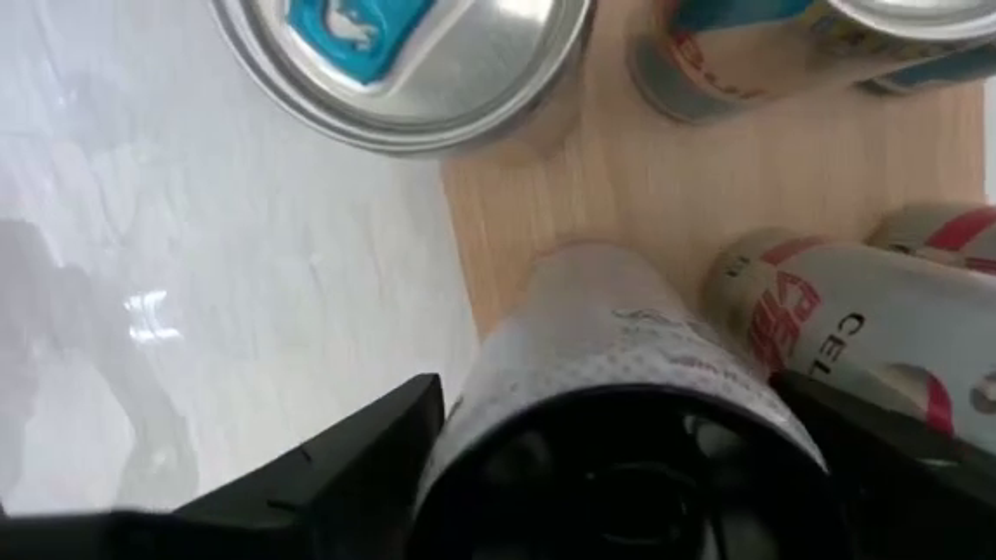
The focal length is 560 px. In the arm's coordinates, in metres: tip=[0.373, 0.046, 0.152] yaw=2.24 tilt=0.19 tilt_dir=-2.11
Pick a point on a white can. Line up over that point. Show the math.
White can: at (969, 349)
Where the gripper would land: (604, 408)
Offset right in the image ≈ 0.059 m
Offset up in the image ≈ 0.016 m
Image right, in the arm's axes = (cos(yaw), sin(yaw)) = (cos(2.24), sin(2.24)) = (-0.620, 0.784)
Image up, in the arm's axes = (-sin(yaw), cos(yaw)) = (-0.784, -0.620)
Move = offset right × image right + offset up × image up = 0.059 × (-0.620, 0.784) + 0.016 × (-0.784, -0.620) = (-0.049, 0.036) m
Target = tip + move = (0.373, 0.046) + (-0.049, 0.036) = (0.324, 0.082) m
Distance to move = √((-0.049)² + 0.036²) = 0.061 m
Lined up to begin with (within 0.02 m)? 0.061 ≥ 0.02, so no
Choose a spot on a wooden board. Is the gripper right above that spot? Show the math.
Wooden board: at (656, 184)
Where the gripper would land: (604, 408)
Offset right in the image ≈ 0.020 m
Offset up in the image ≈ 0.046 m
Image right, in the arm's axes = (cos(yaw), sin(yaw)) = (cos(2.24), sin(2.24)) = (-0.620, 0.784)
Image up, in the arm's axes = (-sin(yaw), cos(yaw)) = (-0.784, -0.620)
Move = offset right × image right + offset up × image up = 0.020 × (-0.620, 0.784) + 0.046 × (-0.784, -0.620) = (-0.048, -0.013) m
Target = tip + move = (0.373, 0.046) + (-0.048, -0.013) = (0.325, 0.033) m
Distance to move = √((-0.048)² + (-0.013)²) = 0.050 m
Lined up (within 0.02 m)? 0.050 ≥ 0.02, so no
